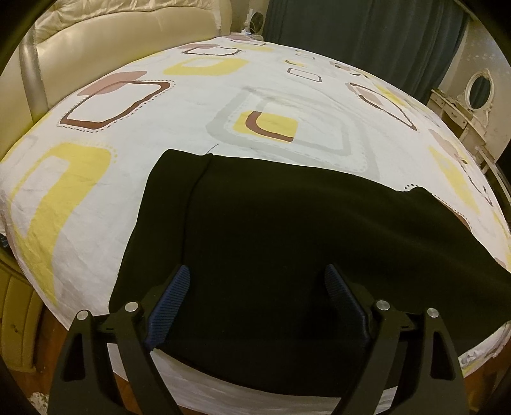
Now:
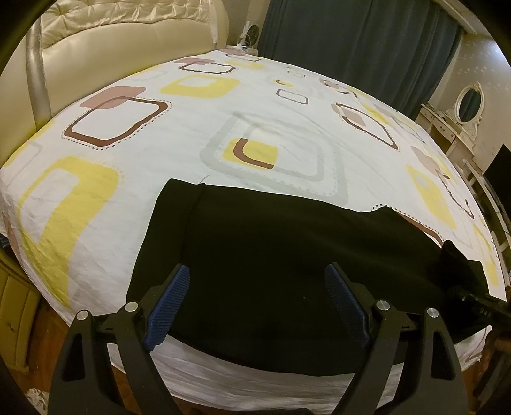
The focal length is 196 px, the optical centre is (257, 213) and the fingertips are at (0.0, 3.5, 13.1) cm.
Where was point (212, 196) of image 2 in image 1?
[221, 168]
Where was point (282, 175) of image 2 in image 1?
[305, 148]
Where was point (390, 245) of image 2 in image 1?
[432, 227]
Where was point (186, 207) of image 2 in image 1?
[186, 184]
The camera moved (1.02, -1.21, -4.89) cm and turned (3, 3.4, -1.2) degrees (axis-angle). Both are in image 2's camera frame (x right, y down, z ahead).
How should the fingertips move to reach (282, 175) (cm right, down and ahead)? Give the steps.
In image 1: (305, 148)
Lens distortion: too large to triangulate
Depth ≈ 28.3 cm
Right of the camera = (x - centre x) · depth / focal length = (282 - 257) · 28.3 / 196 = 3.6 cm
Down from the camera = (y - centre y) · depth / focal length = (175 - 213) · 28.3 / 196 = -5.5 cm
Offset = (right, down, depth) - fingertips = (3.6, -5.5, 28.3) - (0.0, 3.5, 13.1) = (3.6, -9.0, 15.2) cm
Between the fingers? no
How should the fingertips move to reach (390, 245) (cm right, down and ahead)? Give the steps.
In image 1: (432, 227)
Lens distortion: too large to triangulate
Depth ≈ 20.2 cm
Right of the camera ≈ 16.7 cm
Down from the camera ≈ 4.0 cm
Offset = (right, down, depth) - fingertips = (16.7, 4.0, 20.2) - (0.0, 3.5, 13.1) = (16.7, 0.5, 7.1) cm
Between the fingers? no
